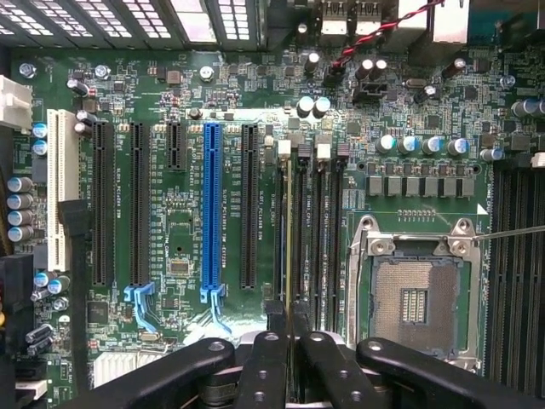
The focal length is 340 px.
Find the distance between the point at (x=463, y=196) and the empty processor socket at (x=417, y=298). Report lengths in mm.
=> 63
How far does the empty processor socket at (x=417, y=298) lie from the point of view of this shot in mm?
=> 192
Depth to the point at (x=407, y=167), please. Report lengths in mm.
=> 189
